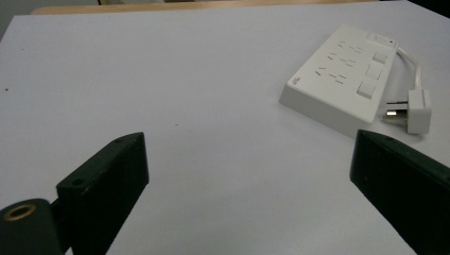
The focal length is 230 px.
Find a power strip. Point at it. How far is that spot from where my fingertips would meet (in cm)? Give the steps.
Where the fingertips would meet: pixel (244, 142), depth ≈ 11.4 cm
Power strip: pixel (333, 89), depth ≈ 22.8 cm
Forward = object depth - fingertip depth = 22.8 - 11.4 = 11.4 cm
Right of the fingertips ≈ 9.8 cm
Down from the fingertips ≈ -4.5 cm
Straight-line distance = √(forward² + right² + down²) = √(11.4² + 9.8² + (-4.5)²) = 15.7 cm
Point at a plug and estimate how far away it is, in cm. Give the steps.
Location: (416, 115)
Edge pixels: (407, 95), (407, 132)
Apparent size = 132 - 95 = 37 px
Physical size ≈ 3.7 cm
Distance from the camera = focal length × physical size / apparent size = 230 × 3.7 / 37 = 23.0 cm
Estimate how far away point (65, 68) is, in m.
0.251
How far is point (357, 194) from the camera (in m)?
0.177
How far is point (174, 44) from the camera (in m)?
0.310
